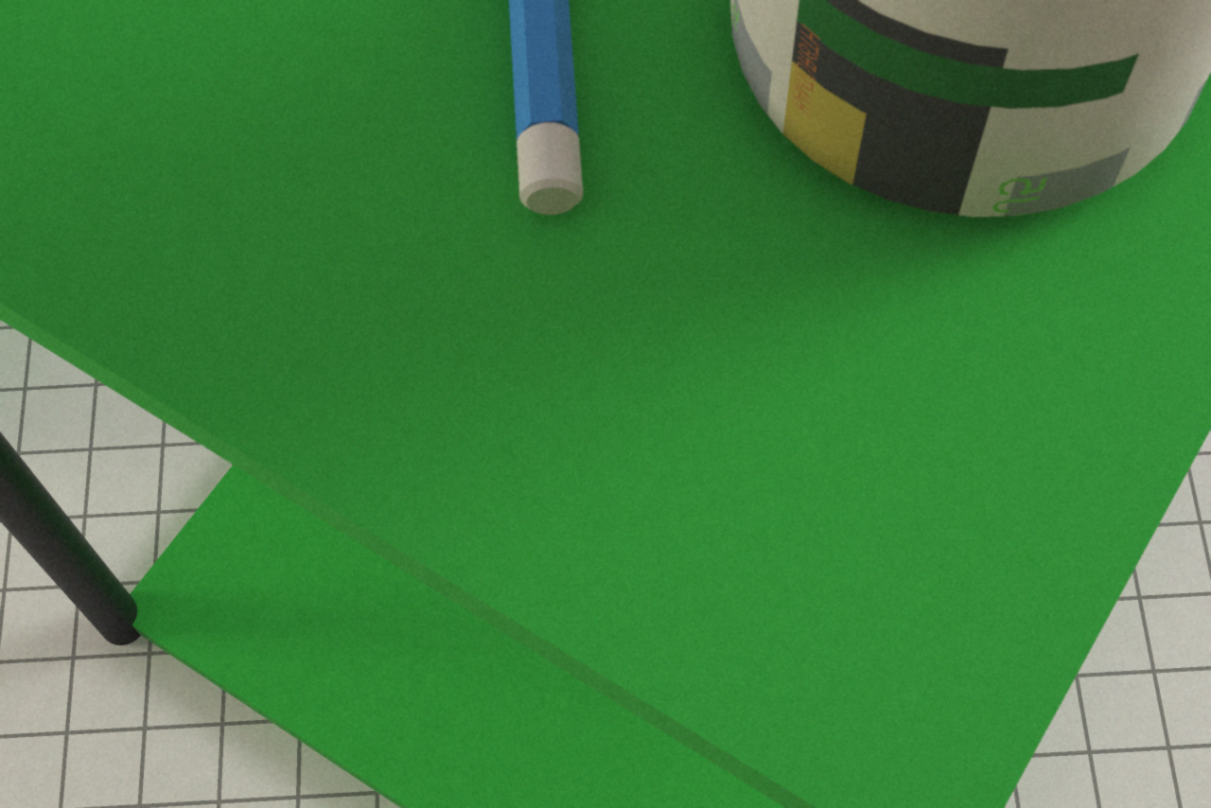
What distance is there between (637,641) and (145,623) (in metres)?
0.317

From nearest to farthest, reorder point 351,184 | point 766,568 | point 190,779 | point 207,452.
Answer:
point 766,568, point 351,184, point 190,779, point 207,452

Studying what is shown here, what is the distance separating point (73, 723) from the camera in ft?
1.742

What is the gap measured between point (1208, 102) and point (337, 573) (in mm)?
324

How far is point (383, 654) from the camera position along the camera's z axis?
52.8 centimetres

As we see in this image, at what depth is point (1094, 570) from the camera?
0.845 feet

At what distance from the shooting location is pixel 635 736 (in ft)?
1.690

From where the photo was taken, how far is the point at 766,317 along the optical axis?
27.7cm

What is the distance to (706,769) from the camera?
20.10 inches

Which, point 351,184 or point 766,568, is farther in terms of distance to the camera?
point 351,184

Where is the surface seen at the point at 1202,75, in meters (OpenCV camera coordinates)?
(0.091, -0.050, 0.266)

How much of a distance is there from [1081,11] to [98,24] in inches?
6.66

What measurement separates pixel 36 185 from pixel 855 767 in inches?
6.41

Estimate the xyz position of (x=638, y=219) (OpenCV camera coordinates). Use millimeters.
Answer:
(5, -30, 285)

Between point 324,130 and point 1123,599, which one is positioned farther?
point 1123,599

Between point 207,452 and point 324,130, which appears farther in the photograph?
point 207,452

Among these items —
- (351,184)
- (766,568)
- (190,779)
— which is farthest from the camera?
(190,779)

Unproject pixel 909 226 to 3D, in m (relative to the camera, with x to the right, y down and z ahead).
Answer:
(0.049, -0.029, 0.284)

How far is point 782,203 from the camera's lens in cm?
28.6

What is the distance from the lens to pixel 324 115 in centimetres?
29.6

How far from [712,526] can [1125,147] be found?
8.6 centimetres

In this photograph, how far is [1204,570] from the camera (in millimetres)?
544
